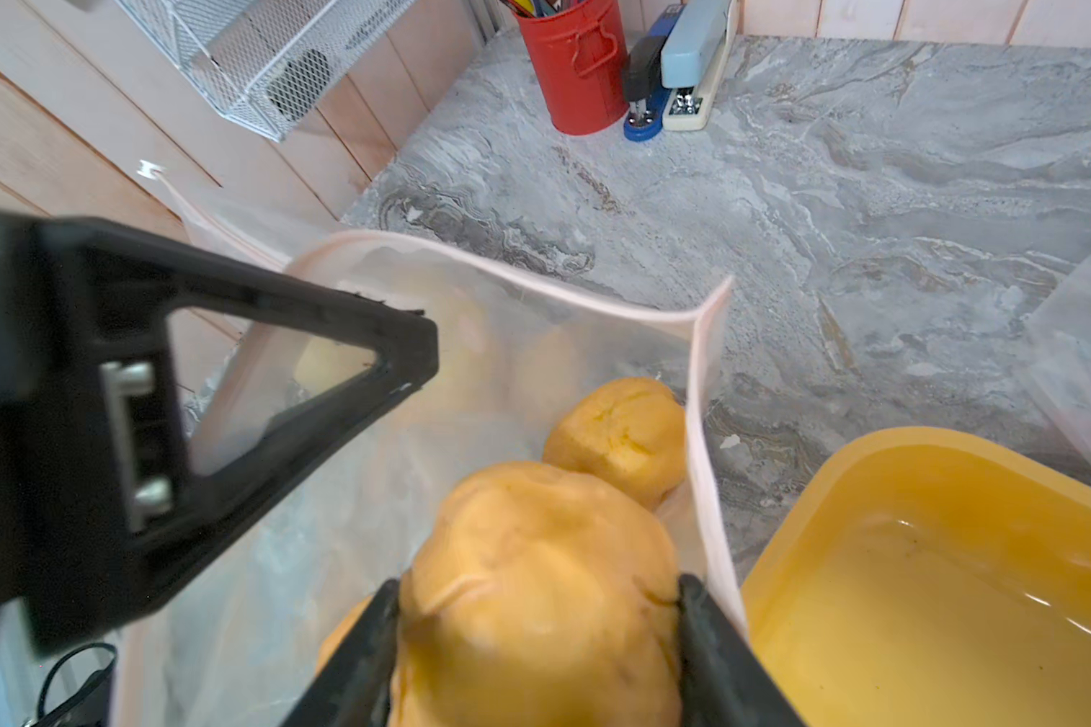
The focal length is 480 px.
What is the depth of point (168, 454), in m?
0.090
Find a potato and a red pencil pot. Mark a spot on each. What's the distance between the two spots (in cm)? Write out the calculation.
Potato: pixel (538, 656), depth ≈ 7.8 cm
Red pencil pot: pixel (577, 47), depth ≈ 42.5 cm
Offset in the image plane ≈ 28.4 cm
Depth offset = 42.5 − 7.8 = 34.7 cm
Total distance = √(offset in the image plane² + depth offset²) = √(28.4² + 34.7²) = 44.8 cm
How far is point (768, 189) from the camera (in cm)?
39.2
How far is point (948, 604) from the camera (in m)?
0.231
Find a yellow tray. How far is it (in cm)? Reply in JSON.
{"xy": [985, 617], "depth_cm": 22.5}
